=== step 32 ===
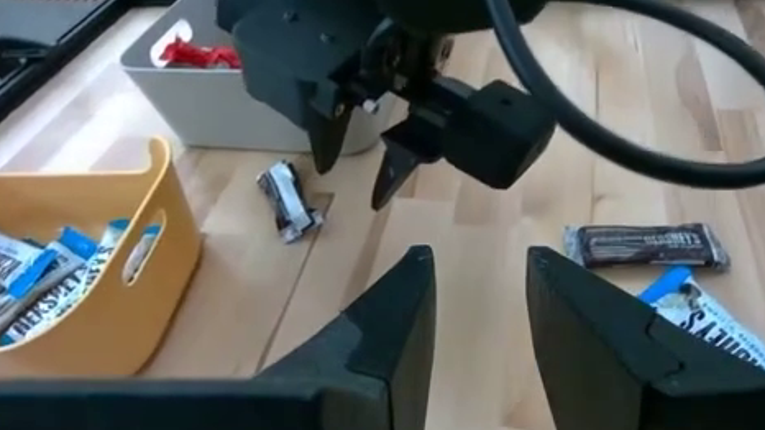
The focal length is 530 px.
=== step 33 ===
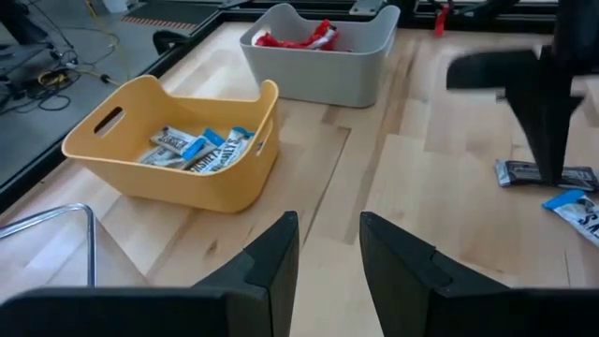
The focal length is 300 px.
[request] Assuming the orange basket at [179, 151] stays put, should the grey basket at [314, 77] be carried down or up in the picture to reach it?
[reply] down
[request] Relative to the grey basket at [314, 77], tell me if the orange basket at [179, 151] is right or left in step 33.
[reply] left
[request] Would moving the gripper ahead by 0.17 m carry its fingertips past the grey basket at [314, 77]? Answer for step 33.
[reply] No.
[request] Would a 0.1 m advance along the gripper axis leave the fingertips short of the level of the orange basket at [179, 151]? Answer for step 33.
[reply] Yes.
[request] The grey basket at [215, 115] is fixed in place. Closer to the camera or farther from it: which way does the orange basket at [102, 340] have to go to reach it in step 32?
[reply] farther
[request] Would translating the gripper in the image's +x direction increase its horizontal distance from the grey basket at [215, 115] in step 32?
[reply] Yes.
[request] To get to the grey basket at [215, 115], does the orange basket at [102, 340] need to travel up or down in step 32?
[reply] up
